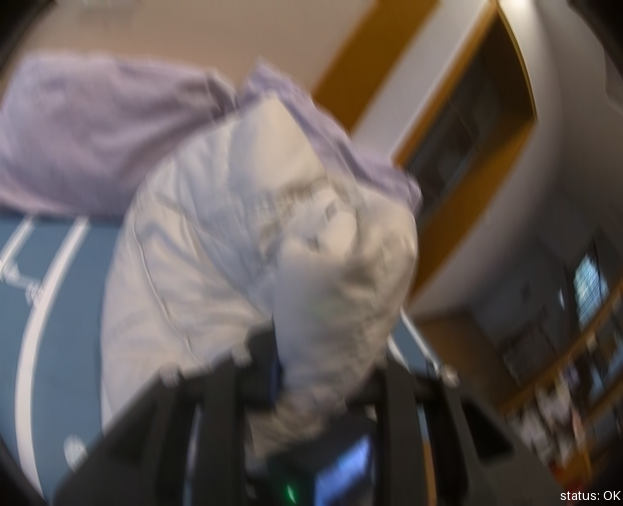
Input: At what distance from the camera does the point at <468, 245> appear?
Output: Around 1.49m.
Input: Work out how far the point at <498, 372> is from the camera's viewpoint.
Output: Depth: 2.34m.
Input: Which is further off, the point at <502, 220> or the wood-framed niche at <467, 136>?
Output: The point at <502, 220> is more distant.
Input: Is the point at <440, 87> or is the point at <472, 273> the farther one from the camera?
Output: The point at <472, 273>, by depth.
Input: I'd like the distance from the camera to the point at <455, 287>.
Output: I'd estimate 2.05m.
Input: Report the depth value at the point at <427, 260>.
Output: Approximately 1.55m.
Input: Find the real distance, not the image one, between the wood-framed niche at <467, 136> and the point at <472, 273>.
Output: My estimate is 1.42m.
